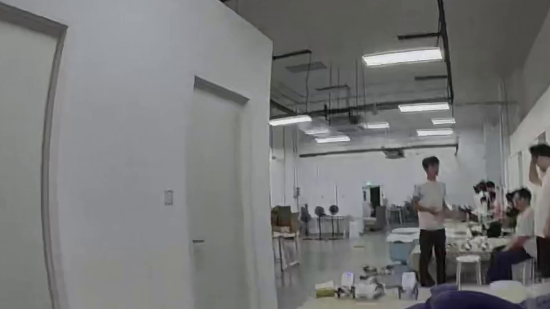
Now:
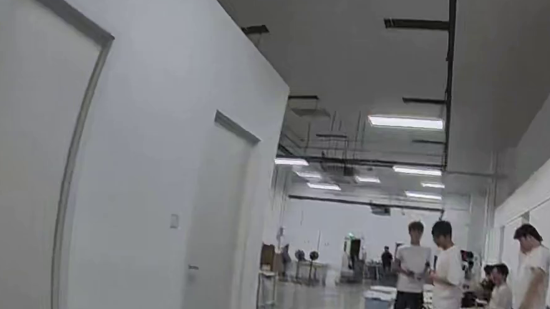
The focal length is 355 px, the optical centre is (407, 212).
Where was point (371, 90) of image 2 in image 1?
[362, 32]
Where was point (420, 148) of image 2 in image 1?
[424, 85]
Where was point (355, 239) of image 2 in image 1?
[374, 187]
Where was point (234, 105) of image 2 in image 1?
[213, 68]
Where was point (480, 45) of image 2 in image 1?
out of view
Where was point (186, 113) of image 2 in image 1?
[162, 85]
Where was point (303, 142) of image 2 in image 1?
[303, 98]
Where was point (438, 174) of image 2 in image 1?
[446, 107]
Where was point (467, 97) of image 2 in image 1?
[463, 25]
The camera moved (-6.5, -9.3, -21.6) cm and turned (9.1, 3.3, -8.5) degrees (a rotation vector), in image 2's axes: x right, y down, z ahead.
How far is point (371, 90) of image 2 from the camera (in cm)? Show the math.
In image 1: (362, 32)
Lens distortion: too large to triangulate
Estimated depth ≈ 803.4 cm
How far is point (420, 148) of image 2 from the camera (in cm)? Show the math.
In image 1: (424, 85)
Lens distortion: small
Without the rotation = (424, 85) rotated by (-9.1, -3.3, 8.5) degrees = (417, 148)
Shift in x = 417 − 420 = -3 px, too small to triangulate
Estimated depth ≈ 821.8 cm
